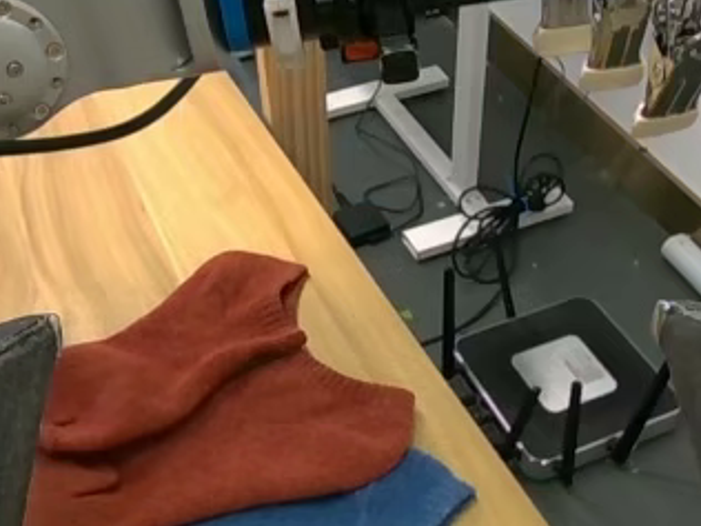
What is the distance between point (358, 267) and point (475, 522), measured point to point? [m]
0.175 metres

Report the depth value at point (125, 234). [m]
0.561 metres

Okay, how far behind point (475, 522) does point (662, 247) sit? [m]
1.045 metres

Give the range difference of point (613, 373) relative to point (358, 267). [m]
0.704 metres

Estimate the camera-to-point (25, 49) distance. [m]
0.275 metres

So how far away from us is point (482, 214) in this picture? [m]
1.416 metres

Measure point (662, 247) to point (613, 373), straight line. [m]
0.318 metres

